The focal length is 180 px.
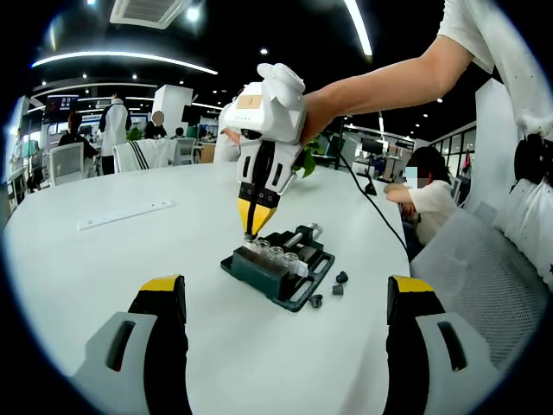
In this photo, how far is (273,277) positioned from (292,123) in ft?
0.563

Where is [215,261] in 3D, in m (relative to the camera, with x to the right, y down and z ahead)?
(-0.108, 0.096, 0.267)

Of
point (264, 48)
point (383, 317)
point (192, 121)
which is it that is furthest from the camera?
point (192, 121)

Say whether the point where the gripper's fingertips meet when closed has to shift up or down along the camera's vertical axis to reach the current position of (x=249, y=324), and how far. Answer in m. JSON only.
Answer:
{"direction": "down", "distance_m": 0.080}

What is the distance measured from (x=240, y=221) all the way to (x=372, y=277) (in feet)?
1.012

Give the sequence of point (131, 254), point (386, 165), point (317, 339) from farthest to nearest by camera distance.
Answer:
point (386, 165), point (131, 254), point (317, 339)

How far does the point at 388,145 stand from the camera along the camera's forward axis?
4.895 meters

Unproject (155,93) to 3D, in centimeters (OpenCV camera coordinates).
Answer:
(-437.1, -367.8, 426.6)

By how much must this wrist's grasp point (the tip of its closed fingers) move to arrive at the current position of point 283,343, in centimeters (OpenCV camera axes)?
(-0.3, 9.1, 3.4)

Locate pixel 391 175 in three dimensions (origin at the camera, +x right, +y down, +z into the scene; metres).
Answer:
(3.230, -0.790, 4.716)

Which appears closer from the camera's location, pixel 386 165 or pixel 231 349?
pixel 231 349

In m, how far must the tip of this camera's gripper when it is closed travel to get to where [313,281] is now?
0.155

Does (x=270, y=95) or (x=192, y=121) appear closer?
(x=270, y=95)

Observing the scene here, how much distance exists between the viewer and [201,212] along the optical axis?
435 mm

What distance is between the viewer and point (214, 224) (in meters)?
0.388

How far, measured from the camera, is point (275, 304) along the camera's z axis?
204mm

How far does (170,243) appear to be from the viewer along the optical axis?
28.3cm

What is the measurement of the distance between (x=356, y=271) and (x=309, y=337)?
0.548 ft

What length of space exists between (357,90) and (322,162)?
77.99 inches

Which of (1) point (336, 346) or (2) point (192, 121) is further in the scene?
(2) point (192, 121)

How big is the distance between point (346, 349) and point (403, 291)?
0.134 metres

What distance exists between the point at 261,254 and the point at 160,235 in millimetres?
225

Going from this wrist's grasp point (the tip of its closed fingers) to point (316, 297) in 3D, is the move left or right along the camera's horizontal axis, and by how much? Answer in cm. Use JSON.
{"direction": "right", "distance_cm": 3.9}

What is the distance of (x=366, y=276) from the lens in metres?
0.276

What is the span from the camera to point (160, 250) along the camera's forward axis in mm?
256

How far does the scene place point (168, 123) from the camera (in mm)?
4372

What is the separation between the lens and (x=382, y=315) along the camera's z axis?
0.620 ft
